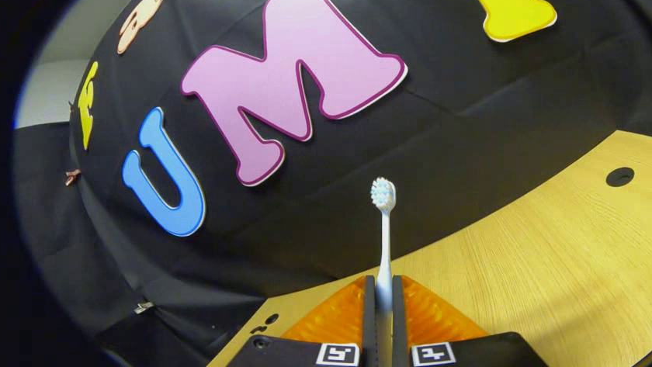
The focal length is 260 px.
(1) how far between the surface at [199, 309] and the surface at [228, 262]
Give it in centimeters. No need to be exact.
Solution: 37
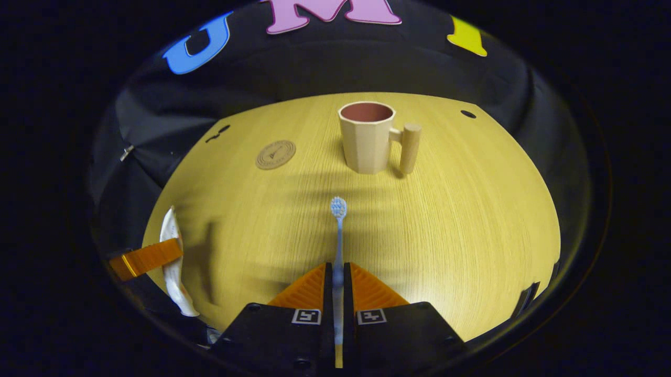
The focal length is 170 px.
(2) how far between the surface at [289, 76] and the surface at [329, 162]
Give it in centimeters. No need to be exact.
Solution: 41
